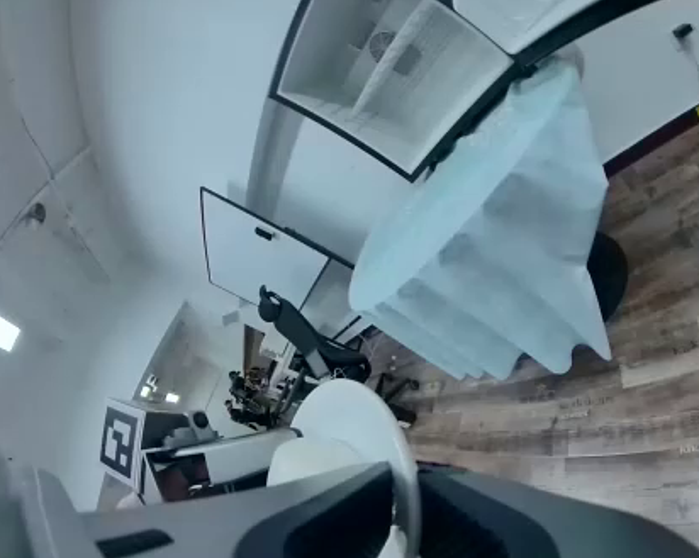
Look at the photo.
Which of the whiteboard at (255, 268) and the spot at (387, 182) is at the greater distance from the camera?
The whiteboard at (255, 268)
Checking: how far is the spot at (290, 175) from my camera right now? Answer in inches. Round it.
61 in
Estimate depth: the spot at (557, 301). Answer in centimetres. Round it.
36 cm
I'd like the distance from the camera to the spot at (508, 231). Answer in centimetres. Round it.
33 cm
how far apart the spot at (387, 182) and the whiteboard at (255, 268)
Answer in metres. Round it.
1.15 m
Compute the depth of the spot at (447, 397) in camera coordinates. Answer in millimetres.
1152 mm
